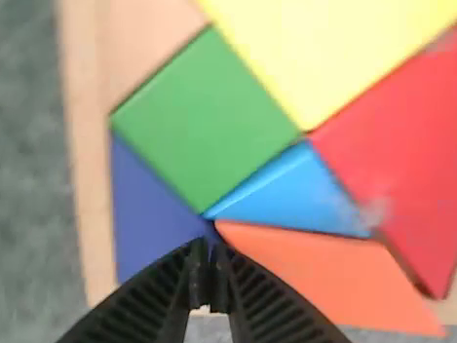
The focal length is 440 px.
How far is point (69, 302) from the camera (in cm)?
14.9
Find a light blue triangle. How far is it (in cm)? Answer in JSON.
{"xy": [294, 193], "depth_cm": 12.3}
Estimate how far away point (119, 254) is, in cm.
13.3
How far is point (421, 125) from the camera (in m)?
0.115
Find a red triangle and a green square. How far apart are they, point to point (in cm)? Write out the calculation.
Red triangle: pixel (411, 147), depth ≈ 11.8 cm
Green square: pixel (206, 125), depth ≈ 11.4 cm
Offset in the image plane ≈ 5.5 cm
Depth offset = 11.8 − 11.4 = 0.4 cm
Straight-line distance = √(offset in the image plane² + depth offset²) = √(5.5² + 0.4²) = 5.5 cm
